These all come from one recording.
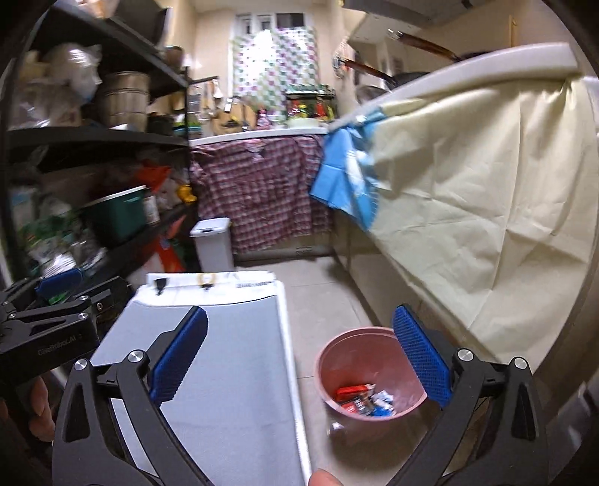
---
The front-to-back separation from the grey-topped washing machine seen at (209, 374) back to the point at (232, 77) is 45.6 inches.
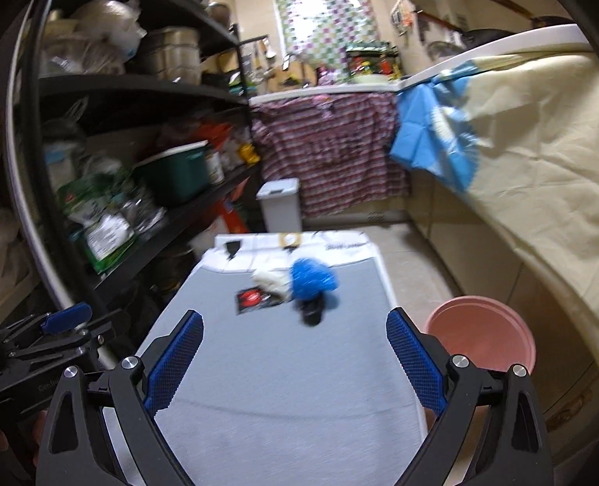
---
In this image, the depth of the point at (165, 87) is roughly 17.9 inches.
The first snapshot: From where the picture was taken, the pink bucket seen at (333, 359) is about 19.0 inches away.
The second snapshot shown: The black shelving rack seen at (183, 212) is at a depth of 22.7 inches.
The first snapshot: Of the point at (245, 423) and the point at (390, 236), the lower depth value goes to the point at (245, 423).
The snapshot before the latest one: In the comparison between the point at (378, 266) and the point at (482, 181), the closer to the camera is the point at (482, 181).
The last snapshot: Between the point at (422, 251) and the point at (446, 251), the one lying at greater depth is the point at (422, 251).
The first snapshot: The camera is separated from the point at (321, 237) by 57.8 inches.
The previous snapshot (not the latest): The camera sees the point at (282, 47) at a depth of 56.1 inches.
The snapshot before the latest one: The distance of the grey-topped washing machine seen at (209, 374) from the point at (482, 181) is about 21.8 inches.
